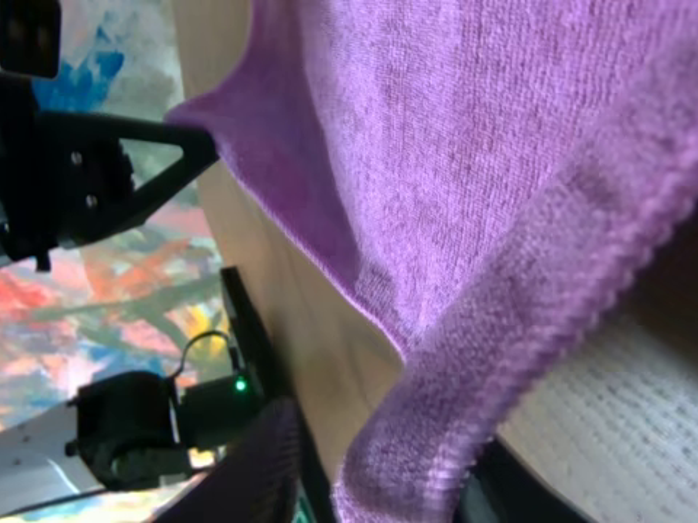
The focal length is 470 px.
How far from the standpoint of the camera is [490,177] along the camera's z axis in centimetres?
11.9

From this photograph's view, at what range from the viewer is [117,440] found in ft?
1.246

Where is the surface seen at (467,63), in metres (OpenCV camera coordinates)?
(0.030, -0.050, 0.118)

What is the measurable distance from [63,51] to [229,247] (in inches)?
26.27

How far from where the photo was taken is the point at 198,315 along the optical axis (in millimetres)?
1441

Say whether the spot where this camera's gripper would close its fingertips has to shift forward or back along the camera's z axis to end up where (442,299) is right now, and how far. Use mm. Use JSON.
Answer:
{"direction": "forward", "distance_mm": 56}

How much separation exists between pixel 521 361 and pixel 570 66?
0.195ft

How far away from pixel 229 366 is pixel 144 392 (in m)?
0.105

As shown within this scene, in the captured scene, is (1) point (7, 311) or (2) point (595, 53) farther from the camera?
(1) point (7, 311)

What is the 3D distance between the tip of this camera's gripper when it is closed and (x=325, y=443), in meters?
0.271

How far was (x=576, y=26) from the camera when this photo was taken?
0.289 ft

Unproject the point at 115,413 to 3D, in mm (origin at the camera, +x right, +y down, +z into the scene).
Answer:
(-194, 127, 397)

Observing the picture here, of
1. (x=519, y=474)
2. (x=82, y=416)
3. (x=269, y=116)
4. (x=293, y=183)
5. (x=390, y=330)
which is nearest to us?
(x=519, y=474)

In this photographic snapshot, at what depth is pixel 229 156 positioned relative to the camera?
23.7 centimetres

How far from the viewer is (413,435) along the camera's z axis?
3.22 inches

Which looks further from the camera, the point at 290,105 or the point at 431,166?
the point at 290,105

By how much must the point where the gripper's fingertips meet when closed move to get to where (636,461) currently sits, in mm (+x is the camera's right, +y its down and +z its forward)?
(58, 8, 2)

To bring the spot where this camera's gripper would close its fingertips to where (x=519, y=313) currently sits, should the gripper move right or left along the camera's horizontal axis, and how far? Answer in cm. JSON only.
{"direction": "right", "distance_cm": 2.4}

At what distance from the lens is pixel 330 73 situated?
0.199 m

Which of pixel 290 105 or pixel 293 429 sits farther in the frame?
pixel 290 105

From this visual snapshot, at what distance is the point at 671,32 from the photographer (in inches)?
2.84

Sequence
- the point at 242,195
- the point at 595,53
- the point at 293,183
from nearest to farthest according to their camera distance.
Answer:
the point at 595,53, the point at 293,183, the point at 242,195

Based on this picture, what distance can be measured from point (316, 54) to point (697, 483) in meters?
0.200

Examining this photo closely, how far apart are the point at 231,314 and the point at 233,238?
9.1 cm

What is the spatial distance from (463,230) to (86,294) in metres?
1.339

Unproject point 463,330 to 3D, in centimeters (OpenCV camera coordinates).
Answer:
(1.9, 1.2, 7.9)

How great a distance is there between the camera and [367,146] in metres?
0.181
